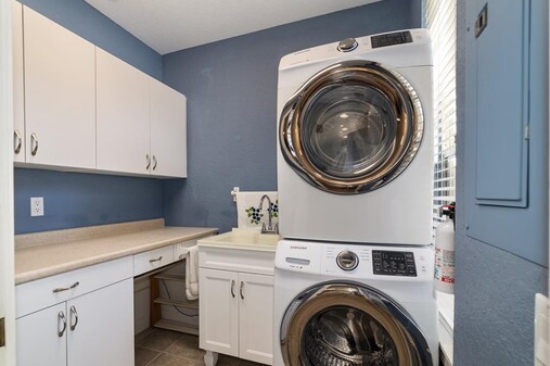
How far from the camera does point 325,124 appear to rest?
1.41m

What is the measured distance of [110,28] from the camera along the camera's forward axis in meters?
2.29

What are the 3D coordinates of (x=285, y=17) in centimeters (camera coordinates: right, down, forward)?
(8, -138, 241)

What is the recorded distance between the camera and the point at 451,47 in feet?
4.16

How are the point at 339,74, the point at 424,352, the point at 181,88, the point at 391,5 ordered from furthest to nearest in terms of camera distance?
the point at 181,88 > the point at 391,5 > the point at 339,74 > the point at 424,352

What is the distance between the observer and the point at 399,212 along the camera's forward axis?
4.06ft

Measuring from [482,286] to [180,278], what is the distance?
2435 mm

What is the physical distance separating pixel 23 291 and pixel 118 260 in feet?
1.60

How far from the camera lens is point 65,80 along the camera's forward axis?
5.31 ft

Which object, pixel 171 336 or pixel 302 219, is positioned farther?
pixel 171 336

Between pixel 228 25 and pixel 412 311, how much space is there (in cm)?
251

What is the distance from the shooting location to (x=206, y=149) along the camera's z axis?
106 inches

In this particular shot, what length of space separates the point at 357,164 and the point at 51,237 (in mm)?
1998

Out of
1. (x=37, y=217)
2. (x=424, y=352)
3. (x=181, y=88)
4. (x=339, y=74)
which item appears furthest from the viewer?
(x=181, y=88)

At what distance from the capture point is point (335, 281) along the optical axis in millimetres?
1173

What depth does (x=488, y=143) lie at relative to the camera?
58cm

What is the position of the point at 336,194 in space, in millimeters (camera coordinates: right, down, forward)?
(284, 61, 1305)

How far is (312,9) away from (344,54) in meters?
1.28

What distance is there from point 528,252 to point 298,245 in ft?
3.06

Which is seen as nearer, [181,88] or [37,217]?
[37,217]

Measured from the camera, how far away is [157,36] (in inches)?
100

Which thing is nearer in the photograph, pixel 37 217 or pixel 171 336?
pixel 37 217

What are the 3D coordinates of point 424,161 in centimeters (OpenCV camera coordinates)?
(63, -9, 122)
